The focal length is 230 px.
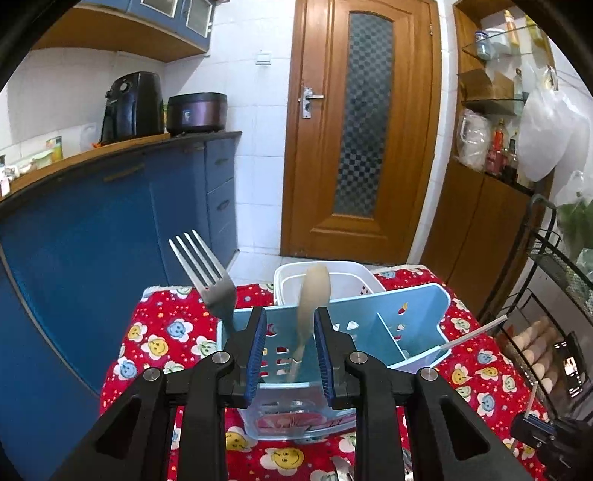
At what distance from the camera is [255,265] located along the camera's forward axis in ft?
4.719

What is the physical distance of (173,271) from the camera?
0.747 m

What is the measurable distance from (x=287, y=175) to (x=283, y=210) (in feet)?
0.709

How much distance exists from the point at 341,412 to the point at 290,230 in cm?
132.1

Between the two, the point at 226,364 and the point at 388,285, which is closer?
the point at 226,364

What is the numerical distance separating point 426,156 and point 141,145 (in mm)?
1376

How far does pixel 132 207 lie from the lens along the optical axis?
0.499 m

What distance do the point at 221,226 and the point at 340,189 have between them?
703 mm

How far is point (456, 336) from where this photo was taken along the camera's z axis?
11.45 inches

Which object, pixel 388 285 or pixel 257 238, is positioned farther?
pixel 257 238

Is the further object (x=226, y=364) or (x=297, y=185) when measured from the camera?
(x=297, y=185)

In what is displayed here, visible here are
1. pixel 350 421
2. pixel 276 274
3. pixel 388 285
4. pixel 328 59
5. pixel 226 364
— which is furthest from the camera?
pixel 328 59

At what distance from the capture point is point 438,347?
126mm

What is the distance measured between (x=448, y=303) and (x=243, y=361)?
188 mm

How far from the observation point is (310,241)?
1459 mm

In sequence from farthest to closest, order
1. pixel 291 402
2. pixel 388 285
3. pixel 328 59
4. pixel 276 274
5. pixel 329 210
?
pixel 329 210, pixel 328 59, pixel 388 285, pixel 276 274, pixel 291 402

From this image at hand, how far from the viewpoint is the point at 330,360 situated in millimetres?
77

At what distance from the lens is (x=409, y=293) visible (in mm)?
186

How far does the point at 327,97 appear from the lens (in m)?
1.066

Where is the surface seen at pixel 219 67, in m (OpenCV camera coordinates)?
(-0.436, -1.012, 1.020)

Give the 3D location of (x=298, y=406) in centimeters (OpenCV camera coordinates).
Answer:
(0.2, 10.6, 12.1)

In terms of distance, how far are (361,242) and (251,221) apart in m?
0.710

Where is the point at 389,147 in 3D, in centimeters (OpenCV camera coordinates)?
(52.5, -53.1, 116.7)
